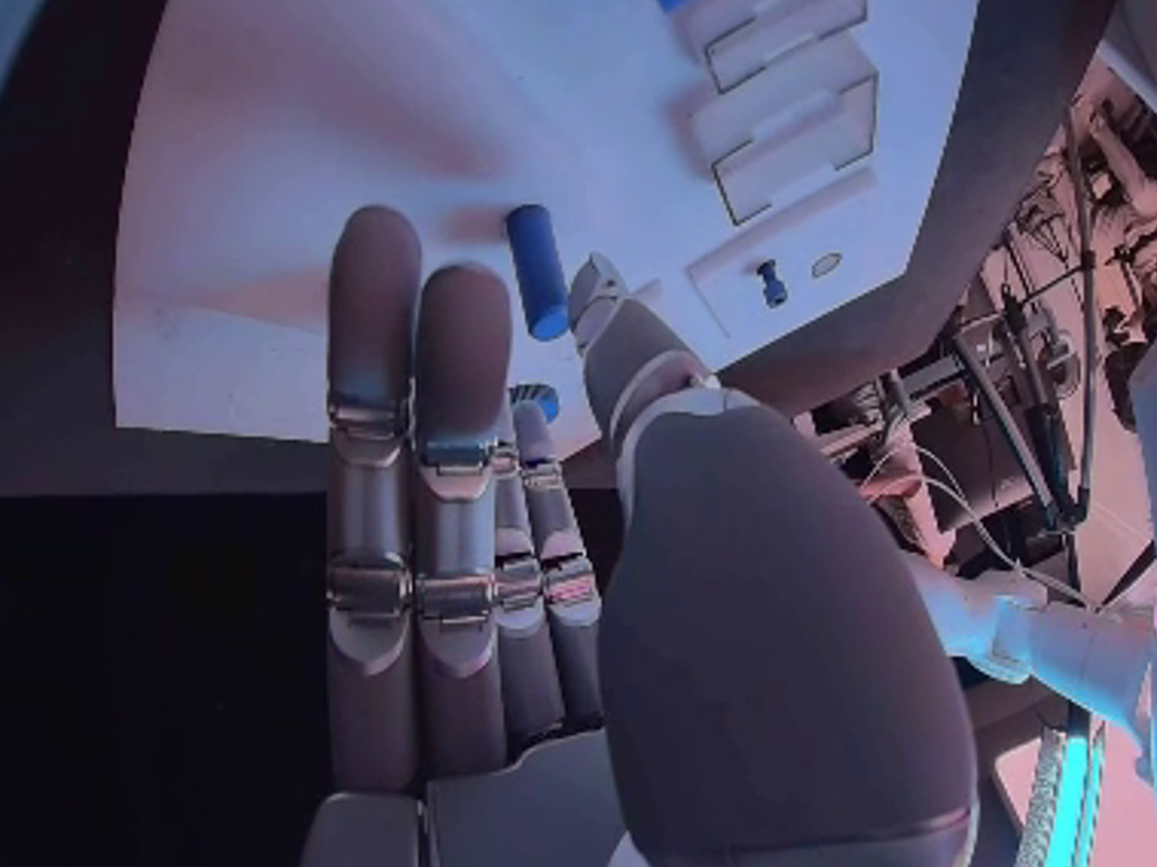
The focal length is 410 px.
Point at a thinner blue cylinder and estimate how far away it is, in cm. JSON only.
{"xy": [532, 242], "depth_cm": 12.9}
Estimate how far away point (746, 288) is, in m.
0.239
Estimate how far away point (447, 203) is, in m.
0.124
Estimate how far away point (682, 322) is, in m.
0.256
